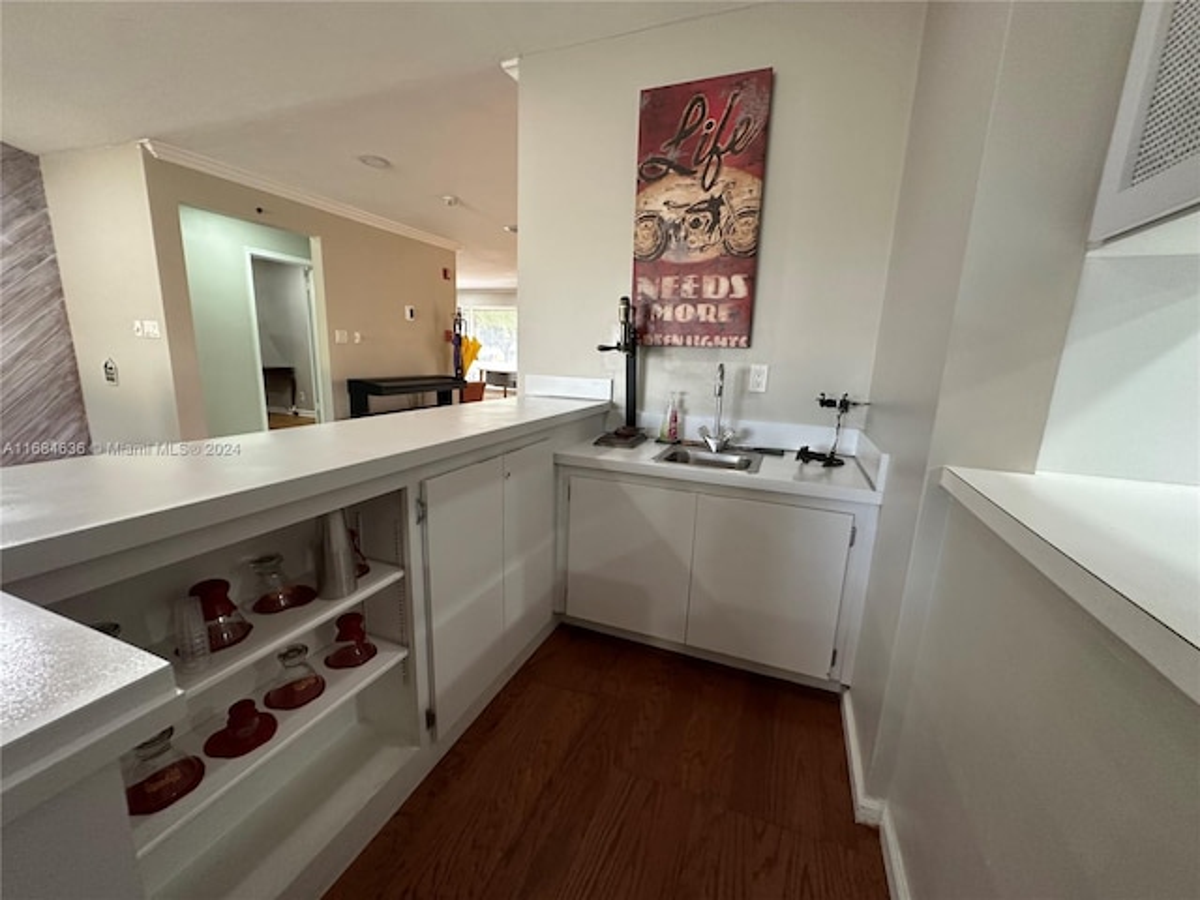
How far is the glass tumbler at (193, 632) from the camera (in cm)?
84.6
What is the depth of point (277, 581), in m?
1.033
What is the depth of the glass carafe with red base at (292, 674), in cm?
105.2
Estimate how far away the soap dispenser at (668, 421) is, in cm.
204.5
